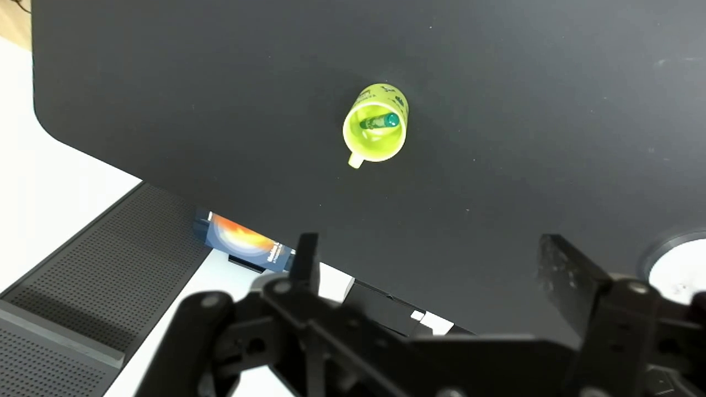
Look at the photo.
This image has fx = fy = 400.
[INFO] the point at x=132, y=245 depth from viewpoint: 1112 mm.
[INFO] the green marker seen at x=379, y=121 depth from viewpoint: 550 mm.
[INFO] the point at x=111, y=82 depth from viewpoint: 683 mm.
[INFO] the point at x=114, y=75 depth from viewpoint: 676 mm.
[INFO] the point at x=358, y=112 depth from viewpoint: 610 mm.
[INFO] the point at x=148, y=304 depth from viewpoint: 1014 mm.
